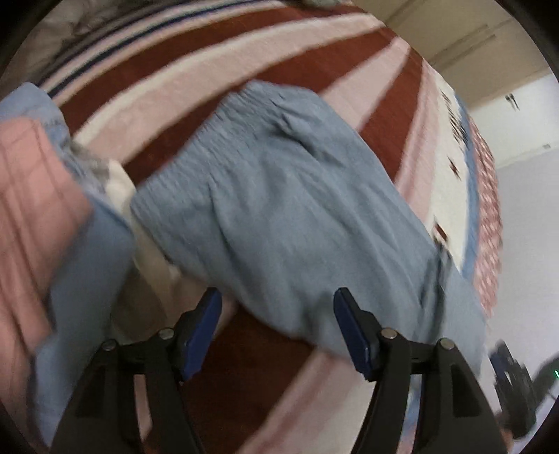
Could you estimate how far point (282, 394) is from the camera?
0.140m

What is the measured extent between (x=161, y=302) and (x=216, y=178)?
8.5 cm

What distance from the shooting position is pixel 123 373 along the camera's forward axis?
0.169 ft

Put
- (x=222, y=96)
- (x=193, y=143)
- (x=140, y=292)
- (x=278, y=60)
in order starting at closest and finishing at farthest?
(x=140, y=292)
(x=193, y=143)
(x=222, y=96)
(x=278, y=60)

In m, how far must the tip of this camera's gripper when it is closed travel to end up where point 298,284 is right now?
0.016

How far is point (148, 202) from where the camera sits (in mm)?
112

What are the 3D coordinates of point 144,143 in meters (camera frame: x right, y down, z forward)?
(-0.108, -0.074, 0.138)

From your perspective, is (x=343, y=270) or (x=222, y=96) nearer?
(x=343, y=270)

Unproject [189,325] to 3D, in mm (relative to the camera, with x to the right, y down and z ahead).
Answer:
(-37, 38, 79)

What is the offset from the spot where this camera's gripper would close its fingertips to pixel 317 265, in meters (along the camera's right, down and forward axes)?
(0.027, -0.014, 0.010)

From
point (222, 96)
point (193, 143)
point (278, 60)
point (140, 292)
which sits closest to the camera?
point (140, 292)

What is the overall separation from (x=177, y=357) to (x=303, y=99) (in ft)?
0.606

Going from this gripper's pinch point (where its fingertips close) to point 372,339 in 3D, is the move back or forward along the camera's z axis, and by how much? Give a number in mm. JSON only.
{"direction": "back", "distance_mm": 58}

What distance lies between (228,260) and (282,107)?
0.118m

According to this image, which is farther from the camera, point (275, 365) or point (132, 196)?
point (275, 365)

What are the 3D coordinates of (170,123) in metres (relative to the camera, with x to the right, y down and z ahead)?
(-0.092, -0.096, 0.150)

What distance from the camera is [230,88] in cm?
17.8

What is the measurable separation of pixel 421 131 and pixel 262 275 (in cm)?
37.6

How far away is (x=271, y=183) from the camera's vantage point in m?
0.138

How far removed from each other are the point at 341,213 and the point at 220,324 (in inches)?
4.53

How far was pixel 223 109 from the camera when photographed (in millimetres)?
137

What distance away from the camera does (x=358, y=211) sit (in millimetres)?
179

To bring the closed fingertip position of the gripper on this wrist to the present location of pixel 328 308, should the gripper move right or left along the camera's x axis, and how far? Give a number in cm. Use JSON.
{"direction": "right", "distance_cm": 3.6}

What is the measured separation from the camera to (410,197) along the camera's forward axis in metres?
0.233

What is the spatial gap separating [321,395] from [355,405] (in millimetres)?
56

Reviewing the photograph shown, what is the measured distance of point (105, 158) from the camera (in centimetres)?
12.4

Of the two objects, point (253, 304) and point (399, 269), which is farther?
point (399, 269)
